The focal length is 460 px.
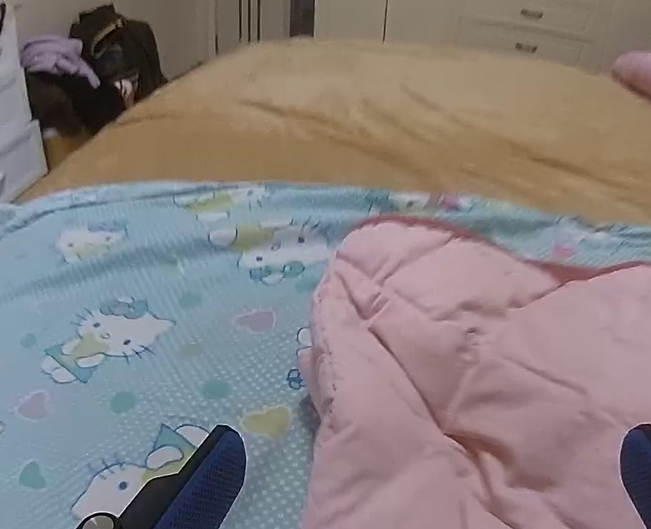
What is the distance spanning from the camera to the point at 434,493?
0.572ft

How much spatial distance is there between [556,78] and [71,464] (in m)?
1.52

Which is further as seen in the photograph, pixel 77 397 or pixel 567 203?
pixel 567 203

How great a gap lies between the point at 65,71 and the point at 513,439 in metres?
1.75

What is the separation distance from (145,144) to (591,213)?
70.9 centimetres

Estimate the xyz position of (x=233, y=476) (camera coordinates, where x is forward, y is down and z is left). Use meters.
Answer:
(0.105, 0.051, 0.025)

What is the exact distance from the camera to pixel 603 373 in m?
0.20

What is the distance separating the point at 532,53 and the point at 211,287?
8.228 feet

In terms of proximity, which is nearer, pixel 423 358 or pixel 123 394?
pixel 423 358

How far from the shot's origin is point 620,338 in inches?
8.96

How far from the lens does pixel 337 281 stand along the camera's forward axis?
0.982 feet

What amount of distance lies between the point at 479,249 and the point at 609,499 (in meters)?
0.19

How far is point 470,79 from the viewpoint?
1129mm

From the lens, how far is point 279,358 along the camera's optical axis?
1.186 feet

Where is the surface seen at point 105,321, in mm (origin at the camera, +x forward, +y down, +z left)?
(401, 47, 210)

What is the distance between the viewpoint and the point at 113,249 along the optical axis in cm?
48.6

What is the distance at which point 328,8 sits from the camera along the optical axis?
7.623 feet

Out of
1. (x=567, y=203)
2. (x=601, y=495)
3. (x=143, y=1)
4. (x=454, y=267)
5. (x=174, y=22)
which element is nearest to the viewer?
(x=601, y=495)

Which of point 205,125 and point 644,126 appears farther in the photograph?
point 644,126

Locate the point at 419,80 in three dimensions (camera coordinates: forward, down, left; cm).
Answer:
(109.1, -46.8, -21.7)

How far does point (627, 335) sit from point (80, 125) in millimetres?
1656

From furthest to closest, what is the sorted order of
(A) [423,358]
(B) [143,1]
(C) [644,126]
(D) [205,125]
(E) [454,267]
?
1. (B) [143,1]
2. (C) [644,126]
3. (D) [205,125]
4. (E) [454,267]
5. (A) [423,358]

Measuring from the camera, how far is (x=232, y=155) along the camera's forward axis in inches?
26.96
